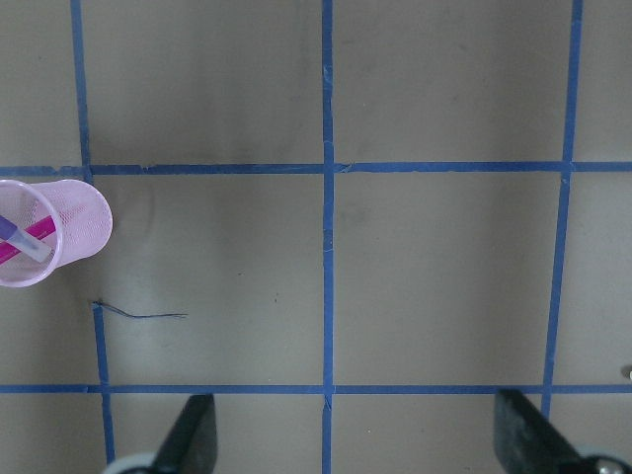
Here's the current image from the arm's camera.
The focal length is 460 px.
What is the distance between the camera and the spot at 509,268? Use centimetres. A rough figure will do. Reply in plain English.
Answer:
The distance between the lens and the spot at 509,268 is 48 centimetres.
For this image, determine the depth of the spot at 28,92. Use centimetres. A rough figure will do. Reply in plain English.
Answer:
The spot at 28,92 sits 46 centimetres from the camera.
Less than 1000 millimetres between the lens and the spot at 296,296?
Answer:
Yes.
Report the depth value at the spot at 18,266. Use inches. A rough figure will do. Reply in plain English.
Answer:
Measured from the camera, the spot at 18,266 is 16 inches away.
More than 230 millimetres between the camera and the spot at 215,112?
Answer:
Yes.
